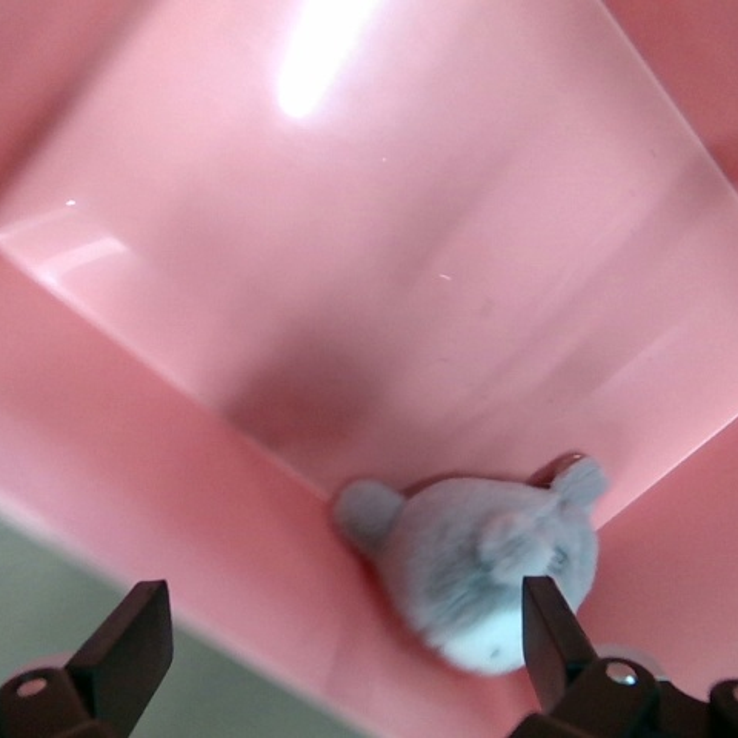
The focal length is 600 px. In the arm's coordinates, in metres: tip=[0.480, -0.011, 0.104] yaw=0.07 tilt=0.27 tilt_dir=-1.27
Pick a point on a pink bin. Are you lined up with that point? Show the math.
Pink bin: pixel (234, 260)
Going straight down, the gripper lands at: (343, 415)
Offset right in the image ≈ -0.041 m
Offset up in the image ≈ 0.071 m
Image right, in the arm's axes = (cos(yaw), sin(yaw)) = (cos(0.07), sin(0.07)) = (0.998, 0.070)
Image up, in the arm's axes = (-sin(yaw), cos(yaw)) = (-0.070, 0.998)
Move = offset right · image right + offset up · image up = -0.041 · (0.998, 0.070) + 0.071 · (-0.070, 0.998) = (-0.046, 0.068) m
Goal = tip + move = (0.480, -0.011) + (-0.046, 0.068) = (0.434, 0.057) m
Distance to move = √((-0.046)² + 0.068²) = 0.082 m
Lined up (within 0.02 m)? 0.082 ≥ 0.02, so no
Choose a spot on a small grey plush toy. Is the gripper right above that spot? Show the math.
Small grey plush toy: pixel (452, 549)
Going straight down, the gripper lands at: (343, 415)
Offset right in the image ≈ 0.040 m
Offset up in the image ≈ -0.031 m
Image right, in the arm's axes = (cos(yaw), sin(yaw)) = (cos(0.07), sin(0.07)) = (0.998, 0.070)
Image up, in the arm's axes = (-sin(yaw), cos(yaw)) = (-0.070, 0.998)
Move = offset right · image right + offset up · image up = 0.040 · (0.998, 0.070) + (-0.031) · (-0.070, 0.998) = (0.042, -0.028) m
Goal = tip + move = (0.480, -0.011) + (0.042, -0.028) = (0.522, -0.039) m
Distance to move = √(0.042² + (-0.028)²) = 0.050 m
Lined up (within 0.02 m)? 0.050 ≥ 0.02, so no
